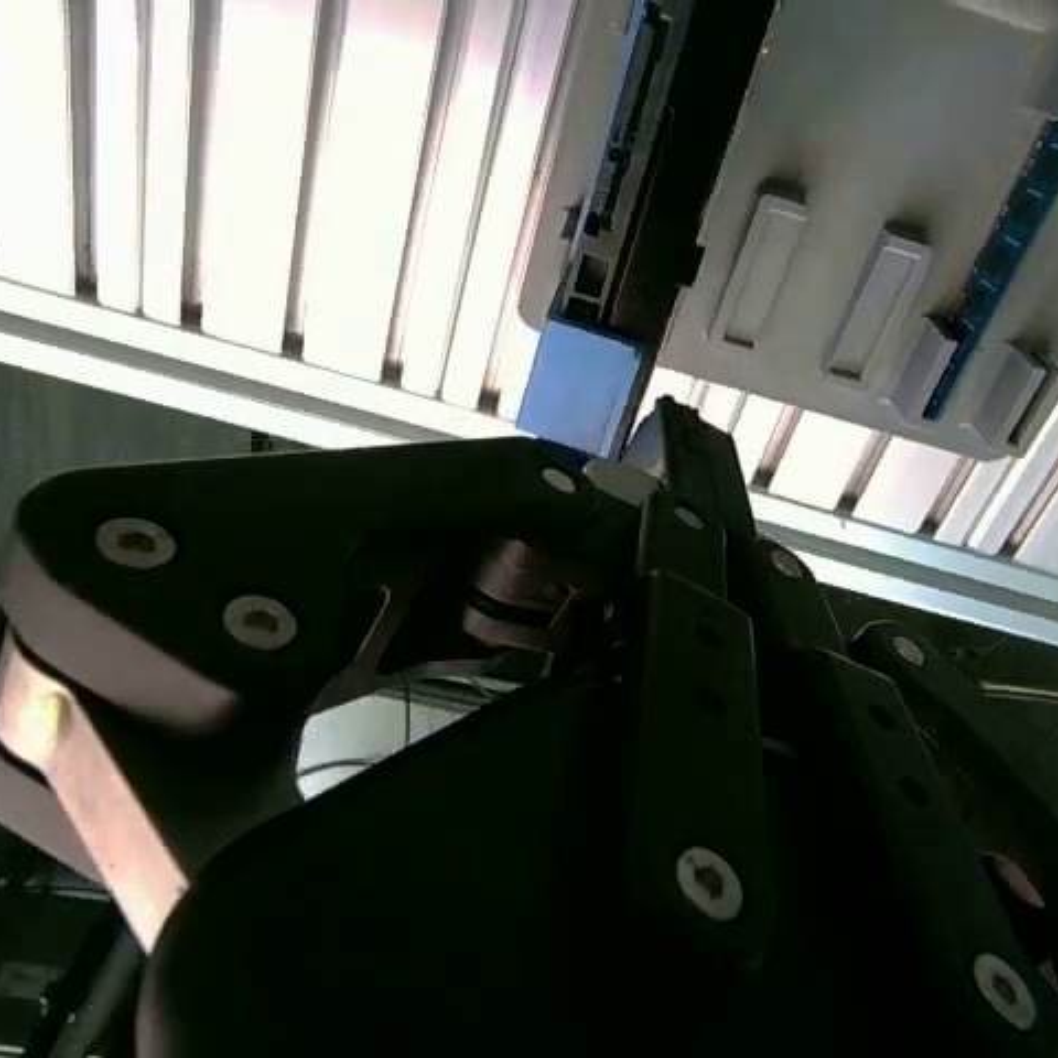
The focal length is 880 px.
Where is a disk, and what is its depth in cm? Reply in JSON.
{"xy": [578, 391], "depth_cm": 18.1}
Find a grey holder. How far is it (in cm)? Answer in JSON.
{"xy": [887, 131], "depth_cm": 29.0}
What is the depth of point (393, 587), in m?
0.101
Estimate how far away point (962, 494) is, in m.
0.372
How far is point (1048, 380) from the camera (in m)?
0.315
